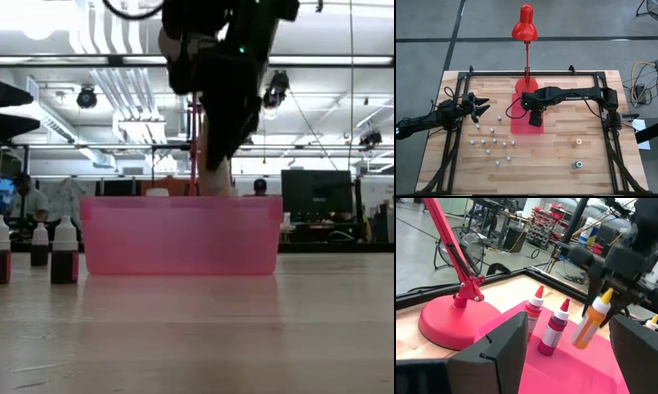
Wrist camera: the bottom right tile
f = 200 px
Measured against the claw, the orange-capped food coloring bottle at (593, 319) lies right.
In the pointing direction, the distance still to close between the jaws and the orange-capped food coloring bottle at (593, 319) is 7.6 inches.
